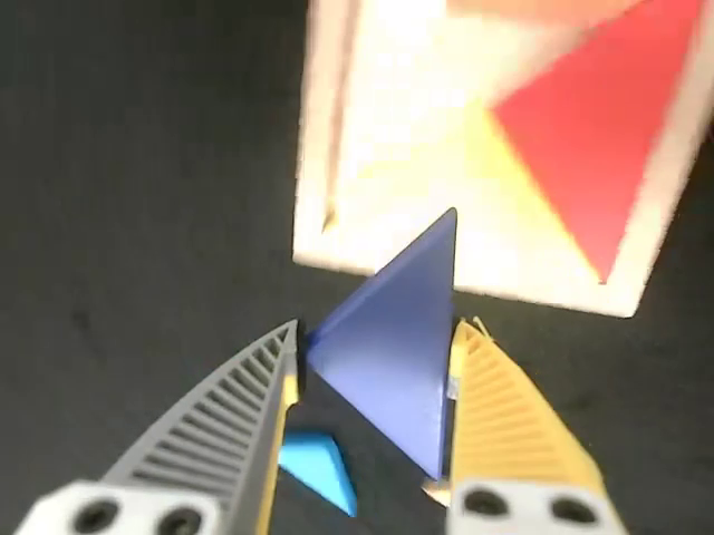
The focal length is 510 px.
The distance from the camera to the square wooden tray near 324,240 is 7.6 inches.
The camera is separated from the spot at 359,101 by 6.8 inches.
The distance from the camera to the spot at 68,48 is 7.7 inches.
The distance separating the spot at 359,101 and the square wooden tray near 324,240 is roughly 2.0 inches.
